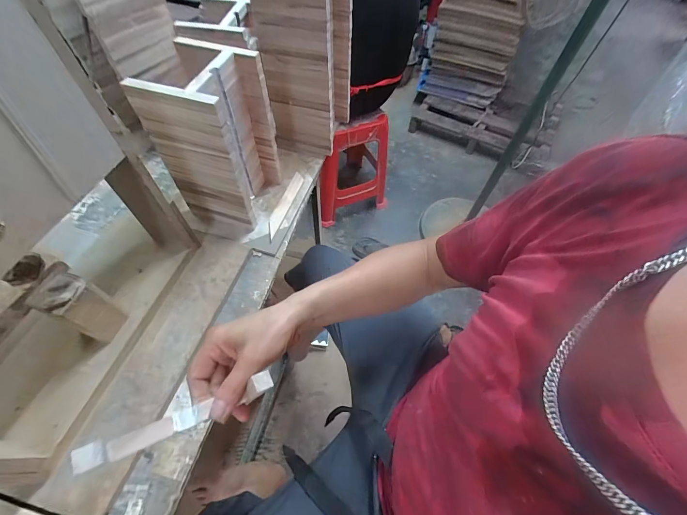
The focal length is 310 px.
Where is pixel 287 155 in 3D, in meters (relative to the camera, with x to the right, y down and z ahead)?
(-0.141, -0.258, 0.780)

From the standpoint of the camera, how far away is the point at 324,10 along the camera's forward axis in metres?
0.543

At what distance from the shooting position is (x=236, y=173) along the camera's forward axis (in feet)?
1.763

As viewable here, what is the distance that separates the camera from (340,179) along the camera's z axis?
5.455 feet

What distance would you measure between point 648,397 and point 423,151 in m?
1.750

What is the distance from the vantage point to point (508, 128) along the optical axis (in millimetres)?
1689

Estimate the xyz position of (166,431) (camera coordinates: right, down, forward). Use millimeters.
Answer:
(-168, 165, 293)

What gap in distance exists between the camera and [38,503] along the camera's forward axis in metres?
0.402

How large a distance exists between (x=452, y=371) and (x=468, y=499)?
93 mm

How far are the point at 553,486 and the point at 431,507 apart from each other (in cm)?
15.8

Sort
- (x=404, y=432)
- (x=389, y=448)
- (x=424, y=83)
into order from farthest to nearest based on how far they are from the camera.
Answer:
(x=424, y=83) → (x=389, y=448) → (x=404, y=432)

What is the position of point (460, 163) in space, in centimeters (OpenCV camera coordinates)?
(63.6, -51.1, 167.9)

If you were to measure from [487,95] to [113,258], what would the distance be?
6.026 ft

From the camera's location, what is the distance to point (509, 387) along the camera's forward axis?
8.20 inches

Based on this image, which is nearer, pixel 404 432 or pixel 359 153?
pixel 404 432

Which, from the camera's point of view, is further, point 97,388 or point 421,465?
point 97,388

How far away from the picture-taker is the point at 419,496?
0.302m

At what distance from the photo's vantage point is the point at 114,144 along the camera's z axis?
0.388 metres

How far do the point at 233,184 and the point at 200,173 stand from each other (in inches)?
2.40

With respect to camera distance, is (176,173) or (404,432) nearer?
(404,432)

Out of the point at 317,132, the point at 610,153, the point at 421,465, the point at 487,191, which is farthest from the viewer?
the point at 487,191

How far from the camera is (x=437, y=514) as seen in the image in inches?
10.68

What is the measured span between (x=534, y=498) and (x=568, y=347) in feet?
0.288
